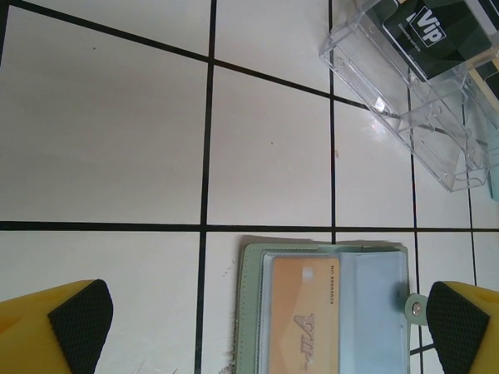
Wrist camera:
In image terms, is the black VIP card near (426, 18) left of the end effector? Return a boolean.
False
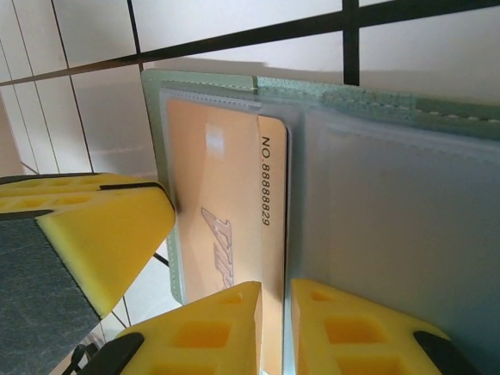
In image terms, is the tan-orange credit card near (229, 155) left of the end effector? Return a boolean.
True
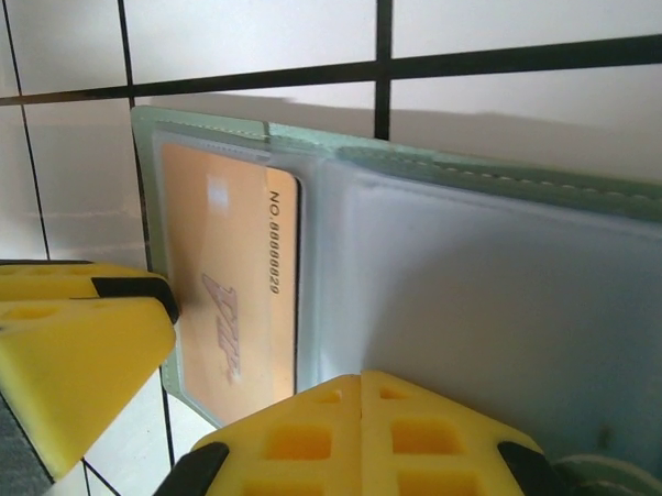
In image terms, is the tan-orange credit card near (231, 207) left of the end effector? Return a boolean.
True
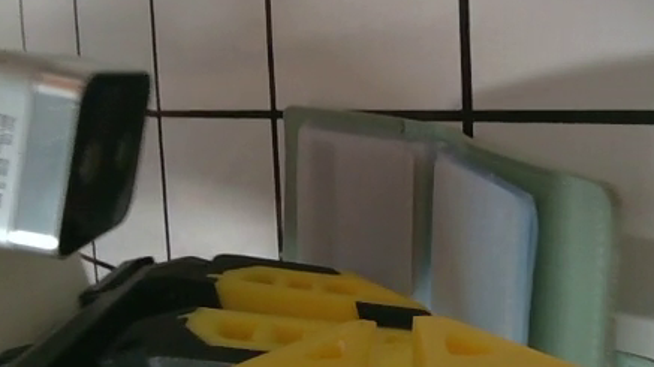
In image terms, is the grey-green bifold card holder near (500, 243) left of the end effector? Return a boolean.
False
